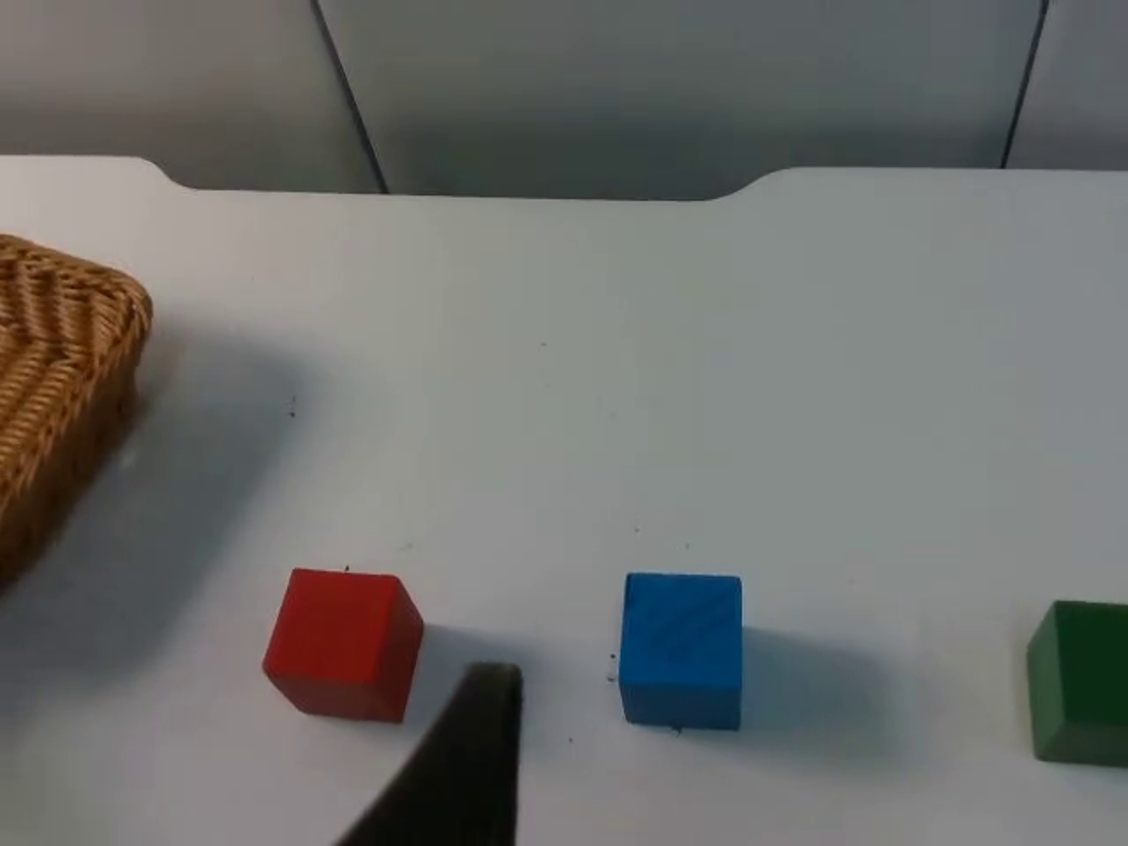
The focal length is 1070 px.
how wide the blue cube located at (681, 649) is? Reply in plain English.
Roughly 4.9 centimeters.
Work out how long the blue cube located at (681, 649) is. Reply in plain English.
Estimated 7.0 centimeters.
Q: distance between the blue cube located at (681, 649) and the green cube located at (1079, 705)? Reply in plain English.
It's about 14.8 centimeters.
